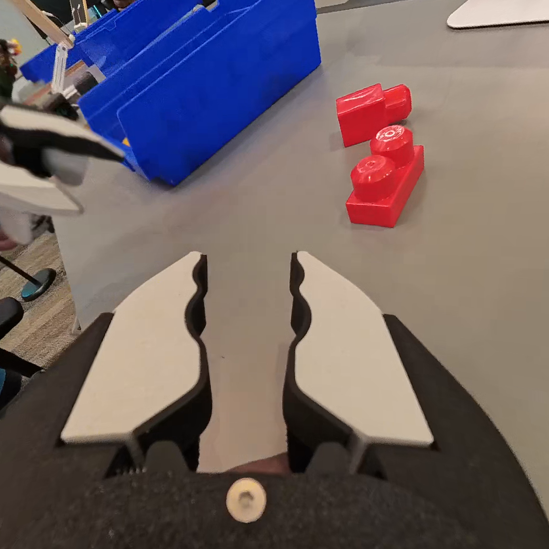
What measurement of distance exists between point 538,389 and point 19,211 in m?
0.30

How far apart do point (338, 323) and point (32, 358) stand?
1.88 metres

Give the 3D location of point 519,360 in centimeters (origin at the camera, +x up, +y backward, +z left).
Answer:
(-3.9, -15.2, -10.8)

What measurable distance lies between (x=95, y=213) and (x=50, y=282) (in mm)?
1809

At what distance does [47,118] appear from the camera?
244 millimetres

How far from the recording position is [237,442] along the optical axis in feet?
0.56

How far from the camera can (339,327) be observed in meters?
0.09

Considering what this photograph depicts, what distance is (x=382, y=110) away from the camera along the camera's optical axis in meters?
0.27

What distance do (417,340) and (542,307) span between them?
0.12m

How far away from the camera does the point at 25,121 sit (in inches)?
9.19

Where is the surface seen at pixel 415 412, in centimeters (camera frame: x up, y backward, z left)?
(-2.9, -6.8, -2.9)

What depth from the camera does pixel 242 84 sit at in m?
0.38

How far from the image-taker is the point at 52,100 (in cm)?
68.5

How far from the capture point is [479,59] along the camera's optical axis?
0.31 metres

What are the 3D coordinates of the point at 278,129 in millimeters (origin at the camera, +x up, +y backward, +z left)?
(168, -375, -2)

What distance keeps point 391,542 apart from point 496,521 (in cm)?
2.0

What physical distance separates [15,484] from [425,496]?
2.73 inches

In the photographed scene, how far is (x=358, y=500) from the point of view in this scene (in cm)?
5.0
